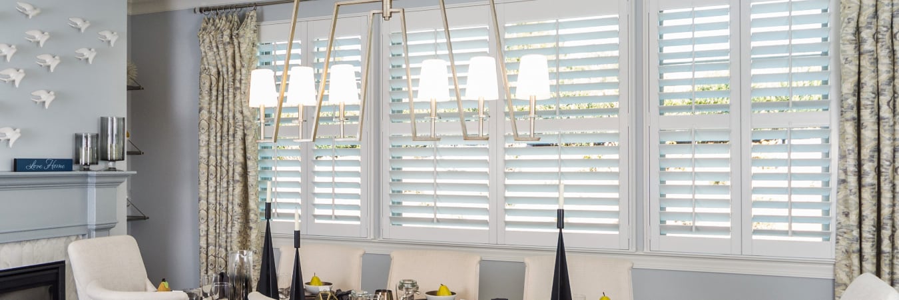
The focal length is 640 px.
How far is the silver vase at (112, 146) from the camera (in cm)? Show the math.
Edges: (112, 116), (112, 170)
True span ≈ 31.7 cm
Span in pixels = 170 − 116 = 54 px
Distance = focal length × true span / span in pixels = 640 × 31.7 / 54 = 375.7 cm
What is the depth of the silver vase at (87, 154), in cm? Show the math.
Edges: (86, 132), (86, 171)
True span ≈ 21.4 cm
Span in pixels = 171 − 132 = 39 px
Distance = focal length × true span / span in pixels = 640 × 21.4 / 39 = 351.2 cm
